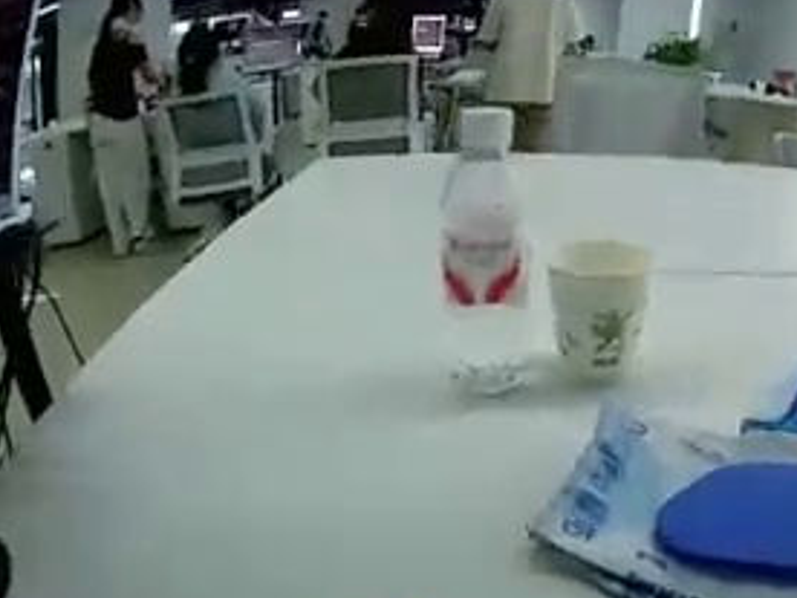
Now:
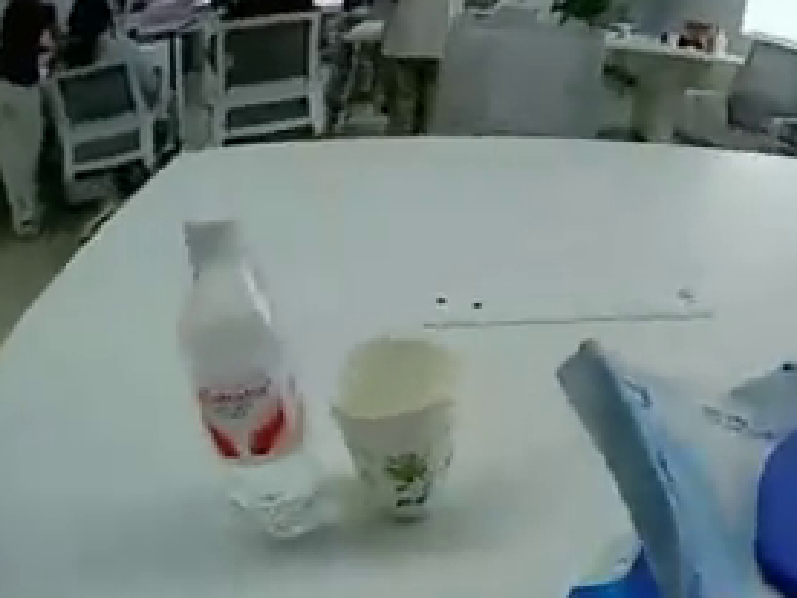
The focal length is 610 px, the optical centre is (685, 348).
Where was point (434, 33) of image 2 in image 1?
[535, 78]
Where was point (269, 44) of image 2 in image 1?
[371, 85]
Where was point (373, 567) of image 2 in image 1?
[570, 413]
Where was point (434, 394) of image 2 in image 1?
[636, 270]
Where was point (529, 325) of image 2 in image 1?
[685, 273]
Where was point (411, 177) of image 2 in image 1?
[550, 181]
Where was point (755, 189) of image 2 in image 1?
out of view
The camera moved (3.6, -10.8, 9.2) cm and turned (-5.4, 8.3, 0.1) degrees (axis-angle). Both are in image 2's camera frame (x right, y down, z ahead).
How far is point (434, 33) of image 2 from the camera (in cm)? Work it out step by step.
Match in image 1: (535, 78)
Lens distortion: too large to triangulate
Depth by eye ≈ 219.1 cm
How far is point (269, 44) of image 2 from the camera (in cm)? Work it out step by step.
Match in image 1: (371, 85)
Lens distortion: too large to triangulate
Depth by eye ≈ 177.8 cm
